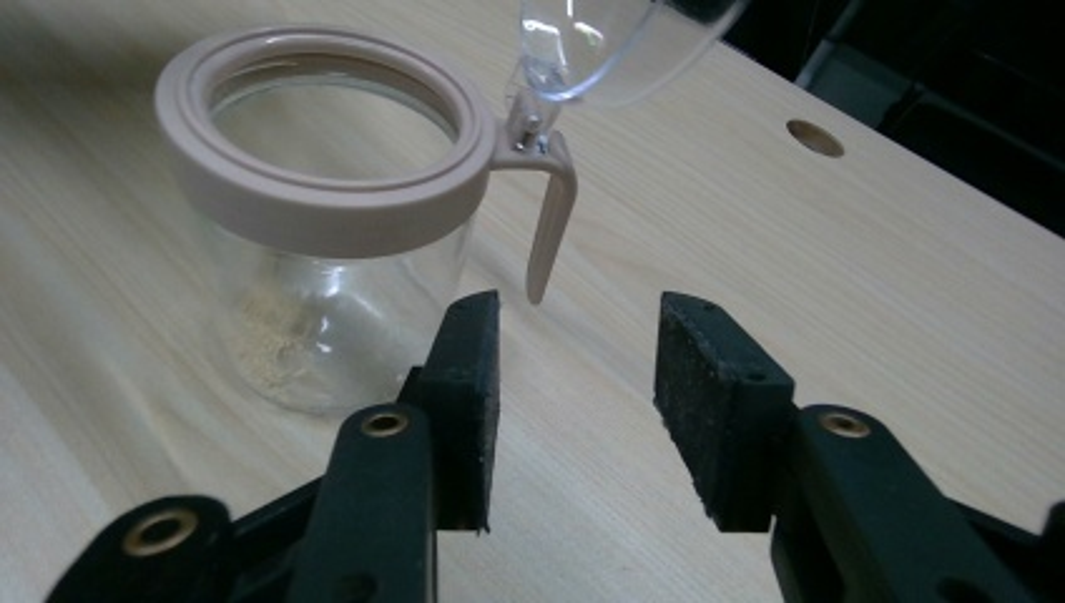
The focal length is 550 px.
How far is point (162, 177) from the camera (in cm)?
22.8
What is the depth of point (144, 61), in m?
0.272
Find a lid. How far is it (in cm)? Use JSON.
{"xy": [312, 214], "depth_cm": 11.3}
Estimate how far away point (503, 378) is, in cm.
20.8
